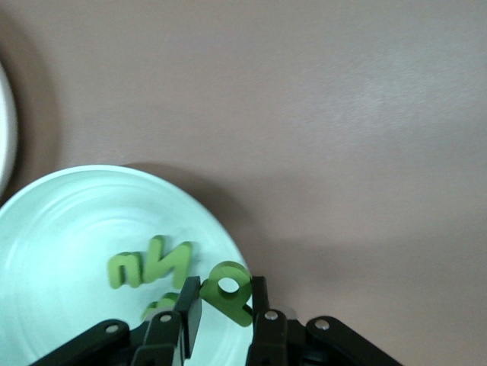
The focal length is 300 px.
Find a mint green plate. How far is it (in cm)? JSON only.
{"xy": [81, 215], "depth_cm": 21.4}
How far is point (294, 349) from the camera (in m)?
0.105
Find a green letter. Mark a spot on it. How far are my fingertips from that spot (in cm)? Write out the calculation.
Where the fingertips would meet: pixel (225, 291), depth: about 16.4 cm
Green letter: pixel (230, 303), depth: about 15.0 cm
Forward = object depth - fingertip depth = 15.0 - 16.4 = -1.4 cm
Right of the fingertips: about 0.4 cm
Down from the fingertips: about 0.1 cm
Distance = sqrt(forward^2 + right^2 + down^2) = sqrt((-1.4)^2 + 0.4^2 + 0.1^2) = 1.5 cm
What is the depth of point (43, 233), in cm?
21.6
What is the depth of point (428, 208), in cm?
19.1
